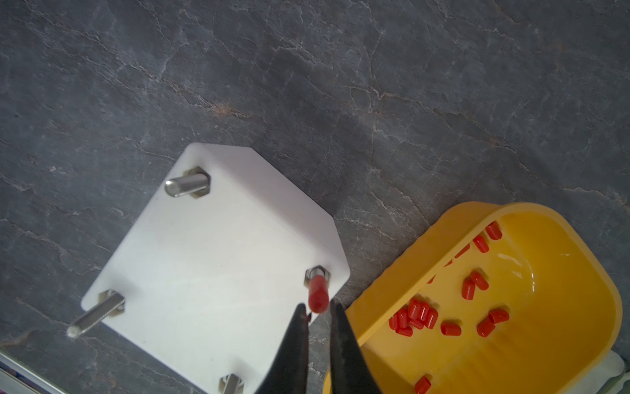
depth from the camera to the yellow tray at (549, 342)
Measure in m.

0.223 meters

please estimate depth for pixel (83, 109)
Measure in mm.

210 millimeters

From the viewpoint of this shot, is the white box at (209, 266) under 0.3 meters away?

Yes

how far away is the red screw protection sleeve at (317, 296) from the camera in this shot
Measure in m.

0.098 meters

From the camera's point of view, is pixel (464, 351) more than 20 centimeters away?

Yes

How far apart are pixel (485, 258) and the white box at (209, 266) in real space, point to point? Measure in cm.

26.8 centimeters

